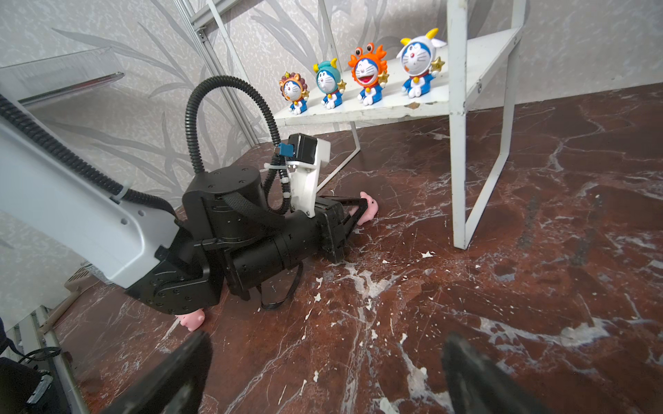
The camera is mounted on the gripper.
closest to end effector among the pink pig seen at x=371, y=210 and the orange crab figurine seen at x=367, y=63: The orange crab figurine
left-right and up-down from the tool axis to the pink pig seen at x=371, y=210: 7.9 cm right; 7.9 cm down
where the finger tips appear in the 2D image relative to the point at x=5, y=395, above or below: Above
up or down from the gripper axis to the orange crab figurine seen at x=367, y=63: Up
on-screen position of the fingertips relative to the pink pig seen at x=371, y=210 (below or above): Below
